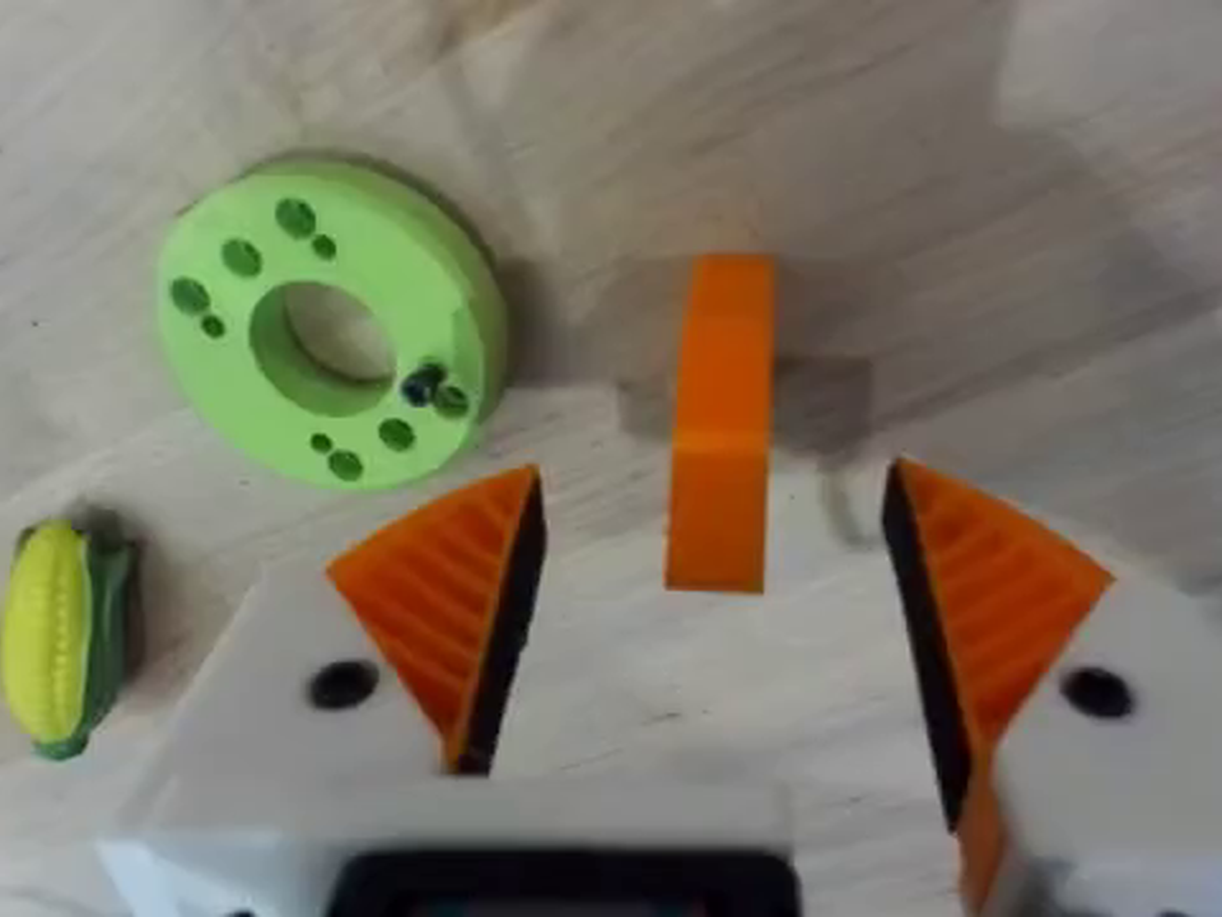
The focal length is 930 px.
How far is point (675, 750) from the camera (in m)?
0.330
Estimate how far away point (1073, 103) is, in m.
0.215
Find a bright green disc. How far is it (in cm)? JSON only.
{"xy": [316, 220], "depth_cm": 22.2}
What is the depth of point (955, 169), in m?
0.225
